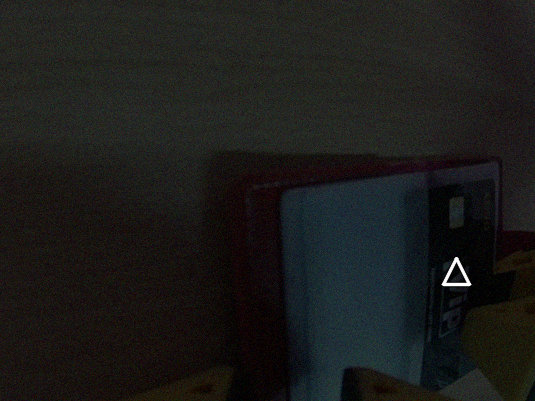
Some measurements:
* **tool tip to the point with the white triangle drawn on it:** 8.0 cm.
